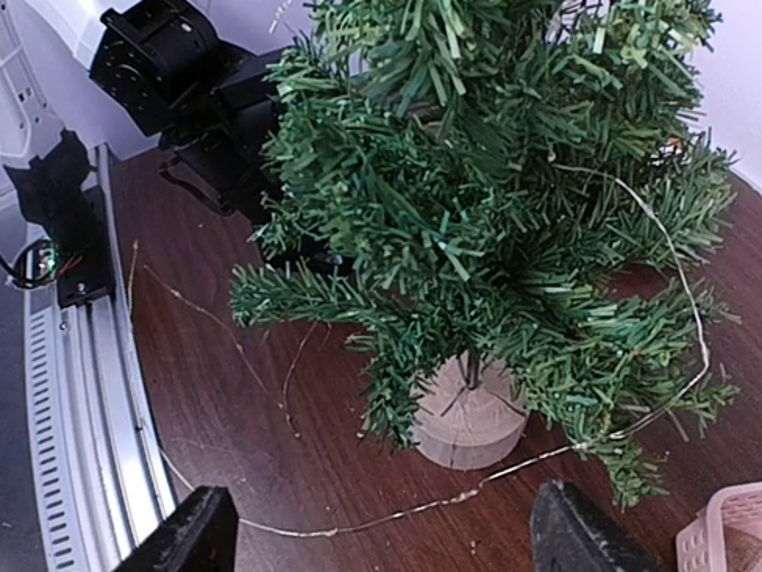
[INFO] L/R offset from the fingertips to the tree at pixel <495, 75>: right: 3 cm
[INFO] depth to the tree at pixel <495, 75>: 13 cm
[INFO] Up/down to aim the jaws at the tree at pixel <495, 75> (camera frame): up
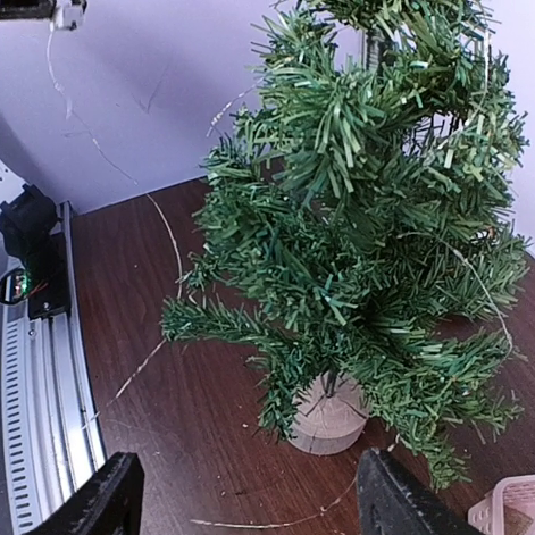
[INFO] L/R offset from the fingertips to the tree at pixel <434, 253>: right: 12 cm
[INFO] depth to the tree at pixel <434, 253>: 22 cm
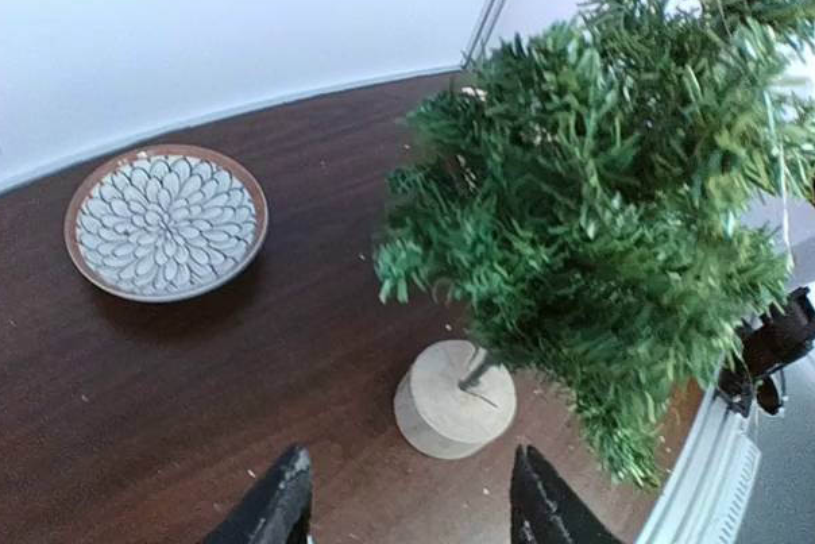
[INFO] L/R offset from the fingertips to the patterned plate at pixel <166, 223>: left: 25 cm
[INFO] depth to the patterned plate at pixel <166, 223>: 42 cm
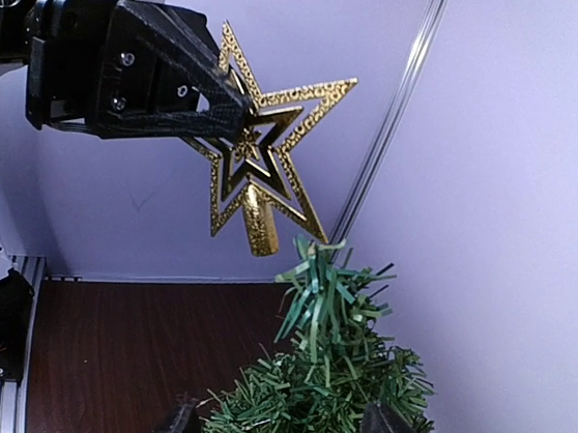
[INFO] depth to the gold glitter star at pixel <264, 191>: 13 cm
